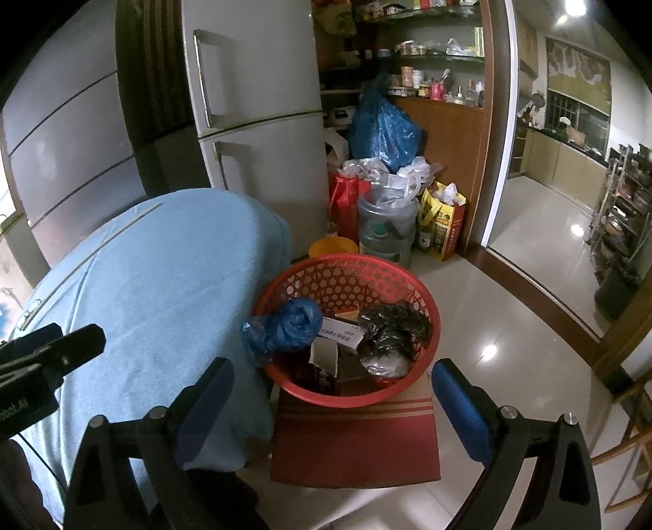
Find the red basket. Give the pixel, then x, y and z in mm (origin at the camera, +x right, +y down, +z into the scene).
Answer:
[346, 285], at (29, -1, 429)

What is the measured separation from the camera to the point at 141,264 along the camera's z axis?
359mm

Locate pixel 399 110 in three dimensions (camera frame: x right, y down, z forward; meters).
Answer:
(0.375, -0.946, 1.070)

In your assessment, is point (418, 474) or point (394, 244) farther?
point (394, 244)

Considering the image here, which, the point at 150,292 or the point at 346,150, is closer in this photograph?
the point at 150,292

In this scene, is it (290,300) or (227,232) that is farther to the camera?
(227,232)

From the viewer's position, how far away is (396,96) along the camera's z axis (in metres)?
1.07

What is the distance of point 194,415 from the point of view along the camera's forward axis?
67 millimetres

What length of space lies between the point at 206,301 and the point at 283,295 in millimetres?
127

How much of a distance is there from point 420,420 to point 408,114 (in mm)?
1410

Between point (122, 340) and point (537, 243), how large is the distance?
2.18m

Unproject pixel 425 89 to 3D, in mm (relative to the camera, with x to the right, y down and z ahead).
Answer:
(522, -1076, 976)

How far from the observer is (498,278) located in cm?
114.2

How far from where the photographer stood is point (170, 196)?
0.61m

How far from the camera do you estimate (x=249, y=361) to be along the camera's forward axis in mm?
264

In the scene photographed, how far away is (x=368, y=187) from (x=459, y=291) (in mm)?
658

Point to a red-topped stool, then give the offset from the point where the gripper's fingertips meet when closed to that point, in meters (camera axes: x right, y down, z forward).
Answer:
[355, 440], offset (0.036, 0.192, 0.190)

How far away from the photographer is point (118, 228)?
1.691 ft

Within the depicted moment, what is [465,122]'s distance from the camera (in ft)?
2.82
